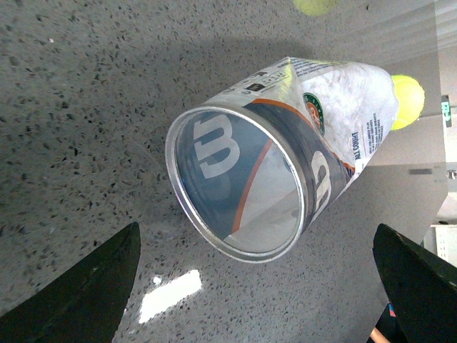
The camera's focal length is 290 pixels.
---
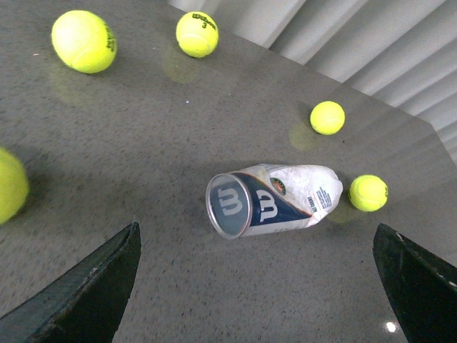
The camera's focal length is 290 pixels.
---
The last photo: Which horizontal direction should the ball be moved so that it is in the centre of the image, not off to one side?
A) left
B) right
B
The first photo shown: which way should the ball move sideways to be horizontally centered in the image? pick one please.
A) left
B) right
A
